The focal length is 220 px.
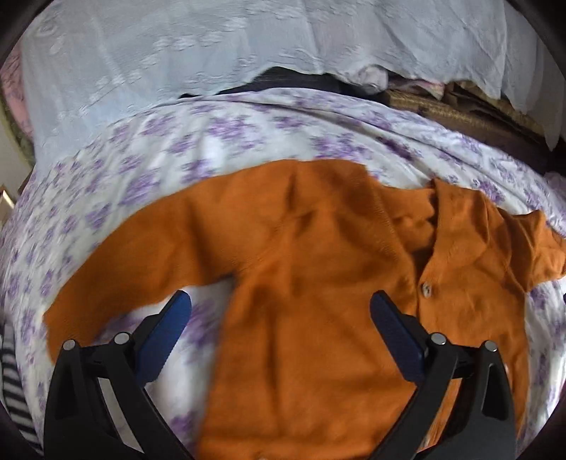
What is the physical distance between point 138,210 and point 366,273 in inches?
8.92

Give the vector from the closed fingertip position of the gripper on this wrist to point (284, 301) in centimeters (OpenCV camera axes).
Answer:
(0.4, 1.4, 2.0)

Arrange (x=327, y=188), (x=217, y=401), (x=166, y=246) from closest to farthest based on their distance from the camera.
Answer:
(x=217, y=401)
(x=166, y=246)
(x=327, y=188)

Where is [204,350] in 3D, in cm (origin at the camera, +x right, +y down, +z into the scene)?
(-5.5, 8.7, 13.7)

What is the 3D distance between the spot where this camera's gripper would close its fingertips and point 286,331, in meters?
0.032

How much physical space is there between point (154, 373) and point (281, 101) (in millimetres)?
363

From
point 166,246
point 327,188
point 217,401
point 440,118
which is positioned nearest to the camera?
point 217,401

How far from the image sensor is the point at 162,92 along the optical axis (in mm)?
405

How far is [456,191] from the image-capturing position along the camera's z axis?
0.190 meters

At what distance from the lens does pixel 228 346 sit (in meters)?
0.128

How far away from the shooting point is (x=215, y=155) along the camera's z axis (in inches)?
9.95

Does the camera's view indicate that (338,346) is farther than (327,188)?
No

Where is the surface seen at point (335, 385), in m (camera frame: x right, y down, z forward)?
(0.036, 0.100, 0.114)

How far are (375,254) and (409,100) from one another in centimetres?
40.4

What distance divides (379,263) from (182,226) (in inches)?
6.74

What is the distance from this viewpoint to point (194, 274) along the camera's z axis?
16.9cm

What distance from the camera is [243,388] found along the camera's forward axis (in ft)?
0.374

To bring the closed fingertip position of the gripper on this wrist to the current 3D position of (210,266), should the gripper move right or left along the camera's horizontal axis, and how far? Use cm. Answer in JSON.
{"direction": "left", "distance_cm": 5.5}

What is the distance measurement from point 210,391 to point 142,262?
0.404 feet

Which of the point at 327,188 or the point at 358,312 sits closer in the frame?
the point at 358,312

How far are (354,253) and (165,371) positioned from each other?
17.8cm

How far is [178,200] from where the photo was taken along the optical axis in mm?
186

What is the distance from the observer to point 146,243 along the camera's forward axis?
175 millimetres

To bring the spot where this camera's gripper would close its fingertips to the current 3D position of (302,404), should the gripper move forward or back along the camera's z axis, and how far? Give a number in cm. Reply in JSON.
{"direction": "back", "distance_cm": 2.4}

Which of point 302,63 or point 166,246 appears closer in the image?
point 166,246

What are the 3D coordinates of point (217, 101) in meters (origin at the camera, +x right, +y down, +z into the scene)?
(-0.116, -0.243, 0.340)

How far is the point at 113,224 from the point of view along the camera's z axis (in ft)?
0.664
